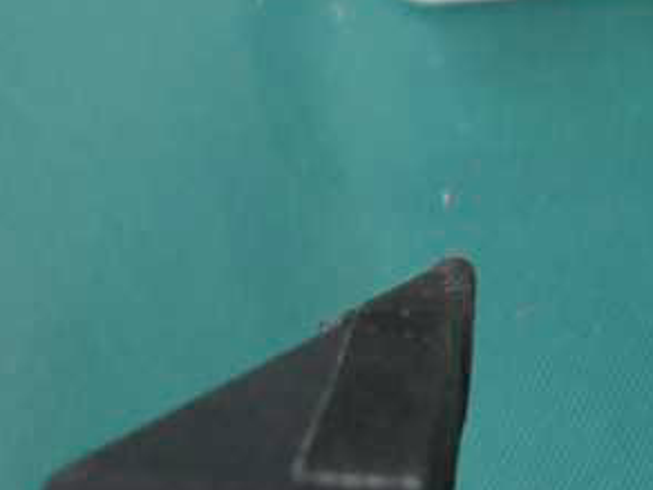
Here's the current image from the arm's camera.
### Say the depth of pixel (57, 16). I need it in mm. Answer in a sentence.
Seen from the camera, pixel (57, 16) lies at a depth of 321 millimetres.

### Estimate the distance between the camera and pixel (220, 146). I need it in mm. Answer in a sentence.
From the lens, pixel (220, 146) is about 311 millimetres away.

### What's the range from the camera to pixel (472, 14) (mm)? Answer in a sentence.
Pixel (472, 14) appears at a camera distance of 334 millimetres.

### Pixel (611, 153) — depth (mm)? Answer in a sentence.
The z-distance from the camera to pixel (611, 153) is 322 millimetres.

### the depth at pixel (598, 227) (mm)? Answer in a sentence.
In camera coordinates, pixel (598, 227) has a depth of 313 millimetres.

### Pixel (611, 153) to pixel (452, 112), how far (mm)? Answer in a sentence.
From pixel (611, 153) to pixel (452, 112) it is 37 millimetres.

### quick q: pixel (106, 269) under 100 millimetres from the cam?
No

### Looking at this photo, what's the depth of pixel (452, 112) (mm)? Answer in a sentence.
The depth at pixel (452, 112) is 322 millimetres.

